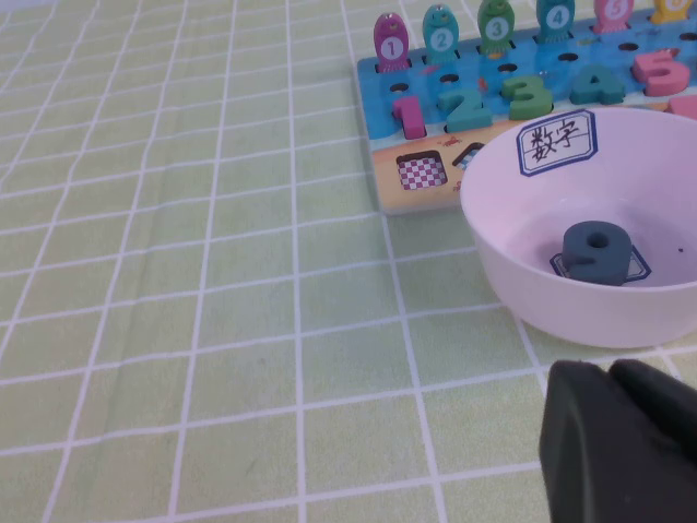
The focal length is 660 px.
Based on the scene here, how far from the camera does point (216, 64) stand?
524 mm

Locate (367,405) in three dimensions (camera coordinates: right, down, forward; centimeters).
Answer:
(0.8, 5.7, 26.2)

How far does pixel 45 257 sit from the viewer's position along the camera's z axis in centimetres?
37.1

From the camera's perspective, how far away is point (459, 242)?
1.066ft

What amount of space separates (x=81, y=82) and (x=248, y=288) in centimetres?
31.3

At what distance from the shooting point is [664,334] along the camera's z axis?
242mm

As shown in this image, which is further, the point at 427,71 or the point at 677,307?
the point at 427,71

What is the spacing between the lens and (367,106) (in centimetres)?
42.8

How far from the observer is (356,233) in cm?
34.2

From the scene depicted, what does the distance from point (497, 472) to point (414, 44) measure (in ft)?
1.157

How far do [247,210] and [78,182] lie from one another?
0.127m

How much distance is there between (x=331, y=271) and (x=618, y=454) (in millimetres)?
249

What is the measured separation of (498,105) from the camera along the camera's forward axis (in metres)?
0.403

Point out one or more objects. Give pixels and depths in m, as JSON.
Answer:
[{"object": "pink bowl", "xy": [491, 218], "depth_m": 0.302}]

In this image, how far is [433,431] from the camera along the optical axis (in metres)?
0.249

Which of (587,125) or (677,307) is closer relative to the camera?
(677,307)

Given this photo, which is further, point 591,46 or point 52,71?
point 52,71

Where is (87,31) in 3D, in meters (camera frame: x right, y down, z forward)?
(-0.241, -0.214, 0.624)
